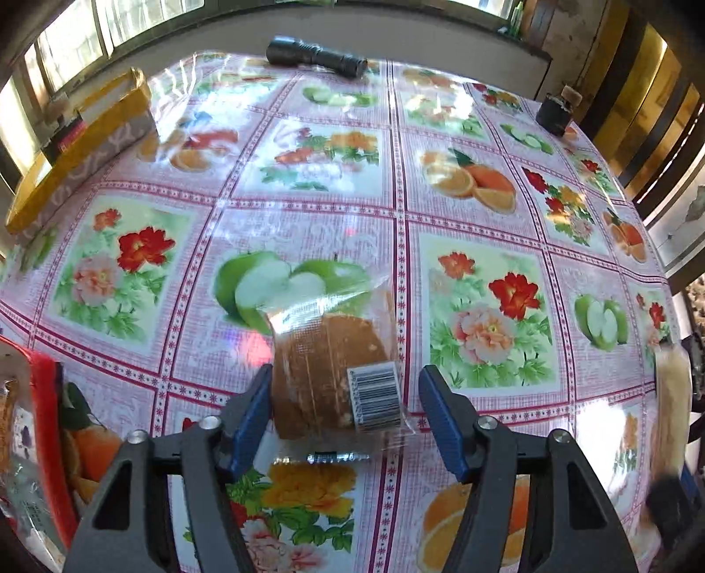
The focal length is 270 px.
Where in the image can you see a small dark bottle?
(556, 110)

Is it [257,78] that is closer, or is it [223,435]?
[223,435]

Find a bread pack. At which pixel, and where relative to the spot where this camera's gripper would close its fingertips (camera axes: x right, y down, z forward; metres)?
(331, 366), offset (-0.007, -0.009, -0.030)

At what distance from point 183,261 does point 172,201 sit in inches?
2.01

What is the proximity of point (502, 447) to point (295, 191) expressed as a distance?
179mm

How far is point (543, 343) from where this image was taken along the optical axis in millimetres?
137

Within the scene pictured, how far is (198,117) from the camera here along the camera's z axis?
0.18m

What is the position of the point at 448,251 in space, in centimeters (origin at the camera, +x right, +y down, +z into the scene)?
(6.2, -2.9, 15.9)

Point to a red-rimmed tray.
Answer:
[49, 419]

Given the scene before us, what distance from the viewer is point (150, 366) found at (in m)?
0.11

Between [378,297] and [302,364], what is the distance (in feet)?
0.14

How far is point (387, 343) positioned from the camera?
10.8 centimetres

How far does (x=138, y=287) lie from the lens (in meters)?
0.13

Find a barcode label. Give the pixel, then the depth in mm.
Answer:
(377, 395), 99 mm

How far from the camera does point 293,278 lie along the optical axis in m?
0.14

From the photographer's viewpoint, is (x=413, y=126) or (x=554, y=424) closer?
(x=554, y=424)

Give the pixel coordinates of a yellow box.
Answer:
[84, 141]

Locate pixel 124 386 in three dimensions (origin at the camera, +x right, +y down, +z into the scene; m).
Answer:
(-0.123, 0.048, 0.105)

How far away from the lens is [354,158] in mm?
191

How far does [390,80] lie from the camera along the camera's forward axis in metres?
0.28

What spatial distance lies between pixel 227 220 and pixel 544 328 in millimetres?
216

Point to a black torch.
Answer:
(315, 57)
